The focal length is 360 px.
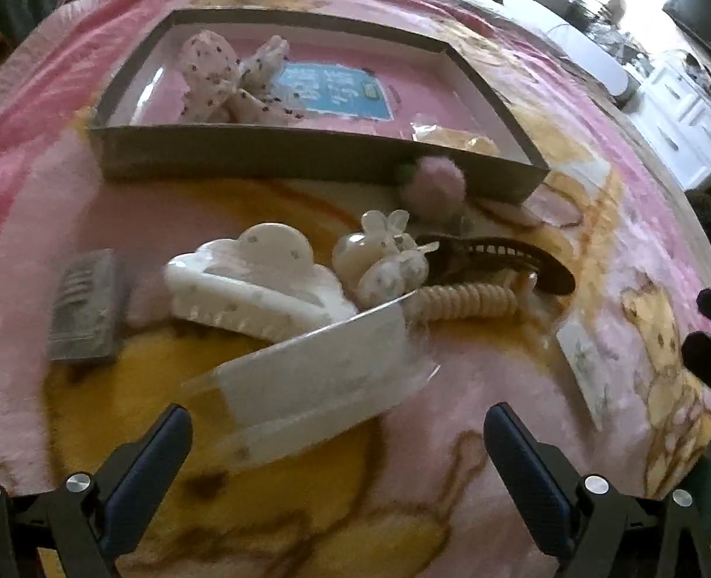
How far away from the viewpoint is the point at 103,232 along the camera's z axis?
151mm

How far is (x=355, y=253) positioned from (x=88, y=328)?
0.378 feet

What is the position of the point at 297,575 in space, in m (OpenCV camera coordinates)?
(-0.020, 0.106, 0.101)

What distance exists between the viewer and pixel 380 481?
0.124 m

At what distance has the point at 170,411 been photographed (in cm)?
9.3

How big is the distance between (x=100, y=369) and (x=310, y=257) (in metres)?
0.100

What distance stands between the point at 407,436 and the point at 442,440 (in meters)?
0.017

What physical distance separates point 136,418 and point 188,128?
137 millimetres

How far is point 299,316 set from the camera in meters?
0.131

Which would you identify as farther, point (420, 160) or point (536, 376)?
point (420, 160)

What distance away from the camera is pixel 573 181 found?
0.325 m

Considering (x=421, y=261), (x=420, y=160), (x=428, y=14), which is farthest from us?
(x=428, y=14)

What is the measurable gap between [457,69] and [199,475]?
16.10 inches

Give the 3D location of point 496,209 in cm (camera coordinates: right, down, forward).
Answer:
(10.3, -5.9, 24.5)

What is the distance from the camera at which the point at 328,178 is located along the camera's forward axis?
0.207m

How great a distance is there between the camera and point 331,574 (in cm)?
10.4

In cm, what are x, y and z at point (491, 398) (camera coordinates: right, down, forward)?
(6.5, 5.1, 15.7)

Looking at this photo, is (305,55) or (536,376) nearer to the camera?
(536,376)

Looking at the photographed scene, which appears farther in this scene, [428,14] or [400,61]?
[428,14]

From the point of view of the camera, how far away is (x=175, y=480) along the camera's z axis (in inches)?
4.12

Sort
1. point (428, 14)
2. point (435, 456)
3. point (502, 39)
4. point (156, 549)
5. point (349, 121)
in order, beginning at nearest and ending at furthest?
point (156, 549), point (435, 456), point (349, 121), point (428, 14), point (502, 39)

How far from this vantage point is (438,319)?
0.559 ft
